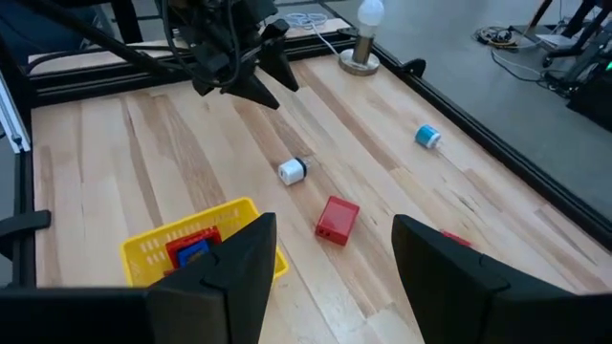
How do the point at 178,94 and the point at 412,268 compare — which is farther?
the point at 178,94

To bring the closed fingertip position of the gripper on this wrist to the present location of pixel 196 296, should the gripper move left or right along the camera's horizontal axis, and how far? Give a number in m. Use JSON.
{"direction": "left", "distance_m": 0.028}

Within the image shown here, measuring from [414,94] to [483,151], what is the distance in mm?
201

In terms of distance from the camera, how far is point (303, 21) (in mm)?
864

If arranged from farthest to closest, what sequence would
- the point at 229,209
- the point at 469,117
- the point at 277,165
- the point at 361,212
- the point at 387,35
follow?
the point at 387,35
the point at 469,117
the point at 277,165
the point at 361,212
the point at 229,209

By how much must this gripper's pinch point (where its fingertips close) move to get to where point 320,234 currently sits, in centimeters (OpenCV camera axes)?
(0.8, 6.4, 31.8)

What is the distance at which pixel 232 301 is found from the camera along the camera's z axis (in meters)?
0.063

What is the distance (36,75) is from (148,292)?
28.88 inches

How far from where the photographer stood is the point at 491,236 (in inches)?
18.41

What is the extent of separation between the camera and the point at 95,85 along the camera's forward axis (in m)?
0.568

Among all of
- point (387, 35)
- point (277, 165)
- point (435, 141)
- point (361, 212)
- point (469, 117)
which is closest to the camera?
point (361, 212)

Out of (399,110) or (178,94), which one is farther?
(399,110)

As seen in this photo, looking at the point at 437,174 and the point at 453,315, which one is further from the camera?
the point at 437,174

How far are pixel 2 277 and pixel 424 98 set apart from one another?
31.38 inches

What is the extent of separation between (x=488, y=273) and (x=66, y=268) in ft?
1.477

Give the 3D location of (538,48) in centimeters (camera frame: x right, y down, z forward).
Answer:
(247.0, -134.8, 326.7)

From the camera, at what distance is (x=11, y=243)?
38.0 cm

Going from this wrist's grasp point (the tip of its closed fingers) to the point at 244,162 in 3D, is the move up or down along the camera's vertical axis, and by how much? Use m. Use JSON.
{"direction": "up", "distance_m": 0.037}

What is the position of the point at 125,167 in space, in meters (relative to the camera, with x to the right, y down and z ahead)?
(-0.279, -0.010, 0.473)

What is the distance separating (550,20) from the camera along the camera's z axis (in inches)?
137.86

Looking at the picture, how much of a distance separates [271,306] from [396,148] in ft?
1.181

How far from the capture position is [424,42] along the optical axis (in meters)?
3.060

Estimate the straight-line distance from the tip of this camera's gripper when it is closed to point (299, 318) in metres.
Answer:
0.290

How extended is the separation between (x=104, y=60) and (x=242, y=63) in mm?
423

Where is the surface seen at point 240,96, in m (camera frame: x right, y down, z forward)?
(-0.092, -0.109, 0.428)

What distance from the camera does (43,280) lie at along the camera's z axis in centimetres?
35.1

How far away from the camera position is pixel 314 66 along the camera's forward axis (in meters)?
0.736
